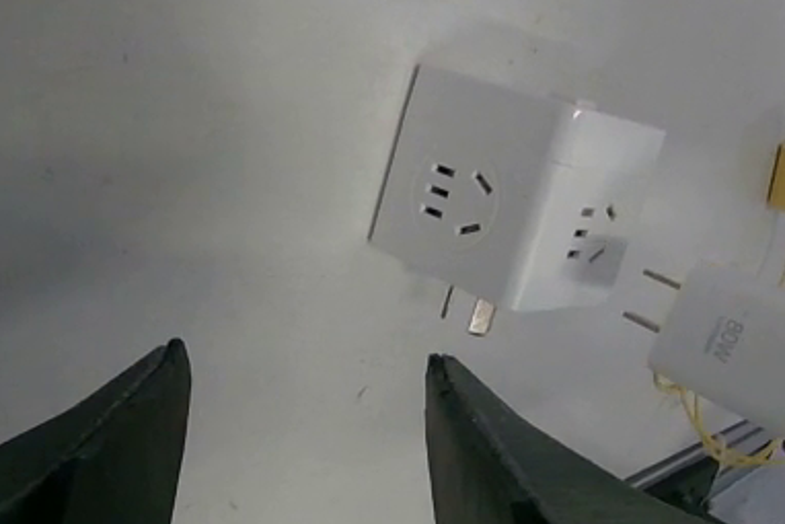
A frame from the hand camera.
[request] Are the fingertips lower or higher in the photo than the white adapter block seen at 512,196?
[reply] lower
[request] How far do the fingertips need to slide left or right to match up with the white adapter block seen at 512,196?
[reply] 53 millimeters right
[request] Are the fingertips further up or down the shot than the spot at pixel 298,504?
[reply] up
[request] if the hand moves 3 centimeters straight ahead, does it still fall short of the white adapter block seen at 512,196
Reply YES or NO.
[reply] YES
